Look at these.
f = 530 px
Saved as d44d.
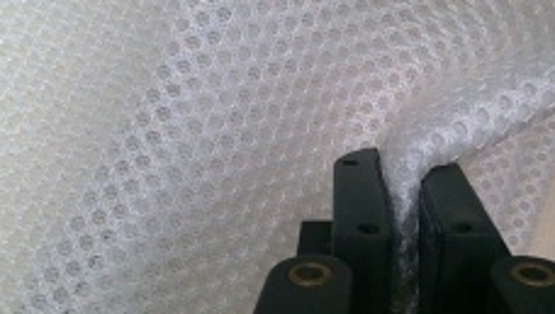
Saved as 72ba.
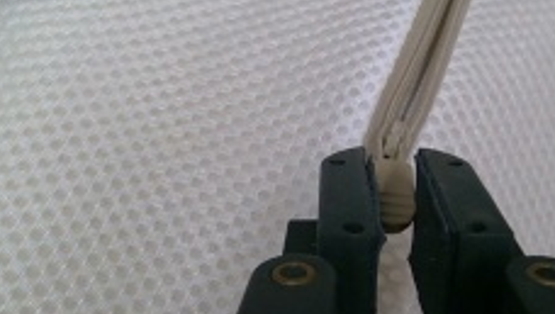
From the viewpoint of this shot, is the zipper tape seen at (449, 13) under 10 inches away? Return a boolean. True
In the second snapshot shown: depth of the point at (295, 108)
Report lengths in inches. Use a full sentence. In camera coordinates, the point at (295, 108) has a depth of 6.1 inches.
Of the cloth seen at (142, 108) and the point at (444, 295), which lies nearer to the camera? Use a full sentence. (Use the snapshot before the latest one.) Of the point at (444, 295) and the cloth seen at (142, 108), the one nearer the lens is the point at (444, 295).
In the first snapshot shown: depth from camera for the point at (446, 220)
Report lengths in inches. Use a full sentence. Looking through the camera, the point at (446, 220) is about 3.0 inches away.
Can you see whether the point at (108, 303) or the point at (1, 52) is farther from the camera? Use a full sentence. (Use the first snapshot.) Measured from the camera, the farther of the point at (108, 303) and the point at (1, 52) is the point at (1, 52).
